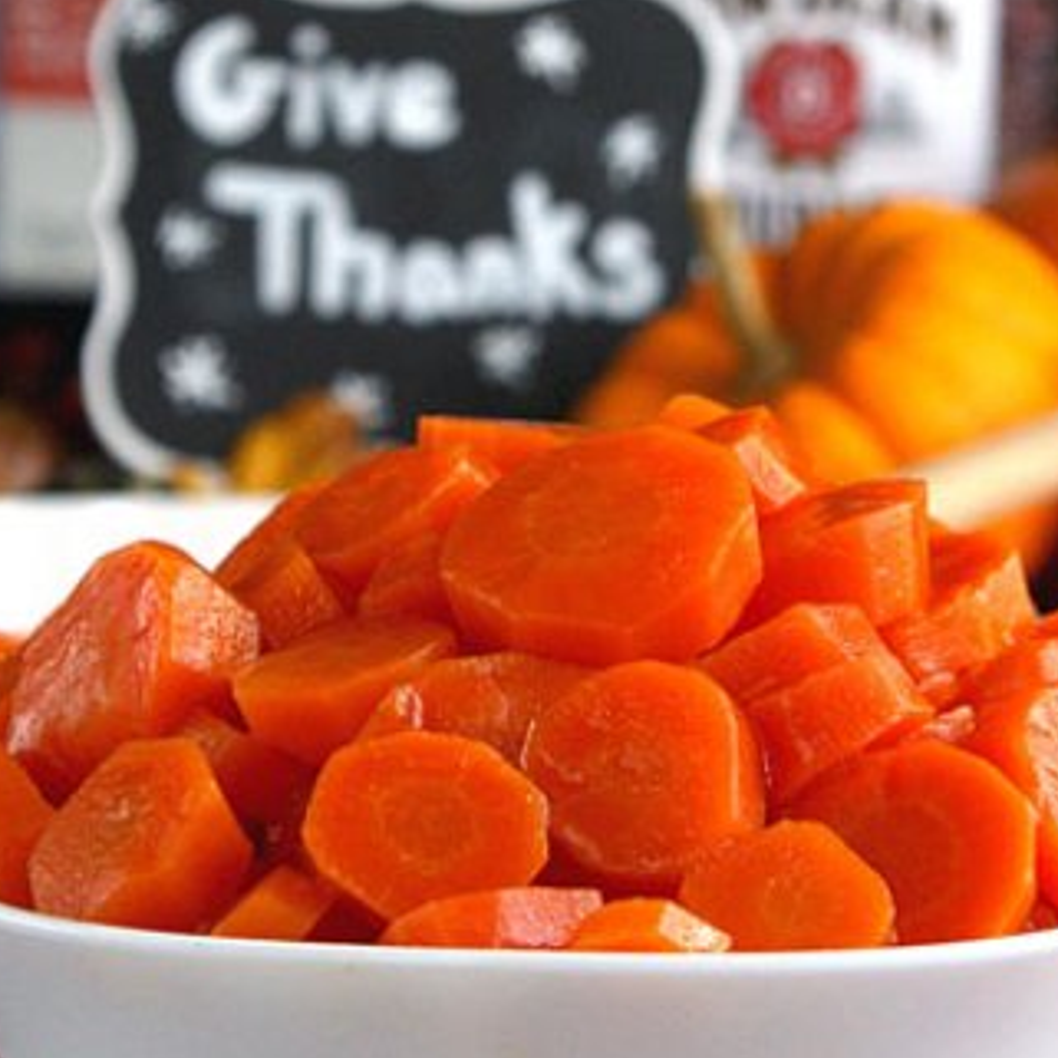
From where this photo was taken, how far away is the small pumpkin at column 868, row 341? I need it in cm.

The depth is 108.1 centimetres.

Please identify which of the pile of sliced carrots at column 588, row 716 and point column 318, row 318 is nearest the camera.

It's the pile of sliced carrots at column 588, row 716.

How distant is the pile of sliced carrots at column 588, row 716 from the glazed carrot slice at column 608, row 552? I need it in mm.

Close to 20 millimetres.

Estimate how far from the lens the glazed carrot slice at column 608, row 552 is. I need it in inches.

The glazed carrot slice at column 608, row 552 sits about 21.3 inches away.

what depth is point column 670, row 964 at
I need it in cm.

Around 50.3 centimetres.

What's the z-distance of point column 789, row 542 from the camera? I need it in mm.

About 557 millimetres.

